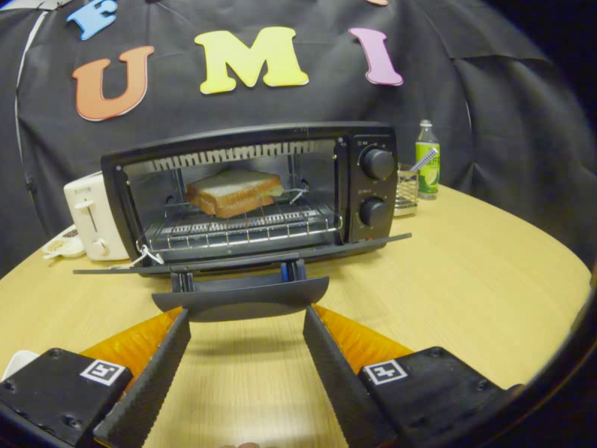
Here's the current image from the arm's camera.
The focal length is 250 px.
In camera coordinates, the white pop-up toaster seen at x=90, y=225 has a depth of 275 millimeters.
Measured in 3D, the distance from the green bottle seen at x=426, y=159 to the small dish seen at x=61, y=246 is 726 millimeters.
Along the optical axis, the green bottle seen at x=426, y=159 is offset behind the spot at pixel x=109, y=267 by 98 millimeters.
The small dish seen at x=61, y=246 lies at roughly 316 millimeters from the camera.
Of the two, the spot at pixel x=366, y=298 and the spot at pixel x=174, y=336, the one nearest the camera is the spot at pixel x=174, y=336.
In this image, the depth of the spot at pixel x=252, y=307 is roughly 145 millimeters.
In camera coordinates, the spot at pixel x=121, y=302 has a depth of 220 millimeters.
